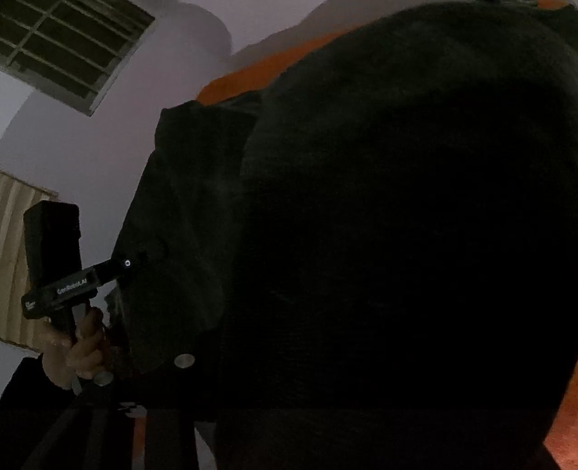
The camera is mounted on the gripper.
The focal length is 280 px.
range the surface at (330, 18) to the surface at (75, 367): 110.0 cm
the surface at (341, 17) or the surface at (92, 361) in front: The surface at (92, 361)
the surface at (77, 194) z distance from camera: 78.8 cm
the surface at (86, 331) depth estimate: 20.5 cm
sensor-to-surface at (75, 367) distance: 19.0 cm
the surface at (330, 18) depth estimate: 75.3 cm
